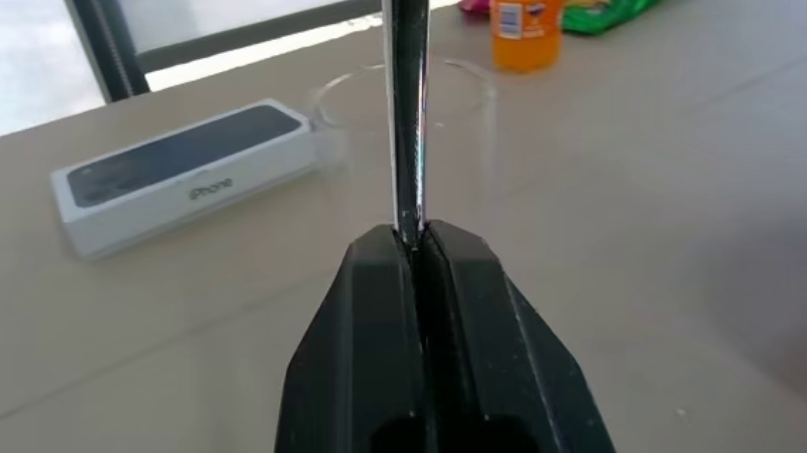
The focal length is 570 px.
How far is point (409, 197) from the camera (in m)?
0.092
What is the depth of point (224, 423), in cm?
22.8
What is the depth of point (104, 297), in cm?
31.2
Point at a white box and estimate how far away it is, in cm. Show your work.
Position in the image: (125, 196)
Endpoints: (63, 219), (310, 133)
Apparent size = sqrt((310 - 63)**2 + (219 - 133)**2) = 262 px
Physical size ~ 16.5 cm
Depth = focal length * physical size / apparent size = 570 * 16.5 / 262 = 35.9 cm
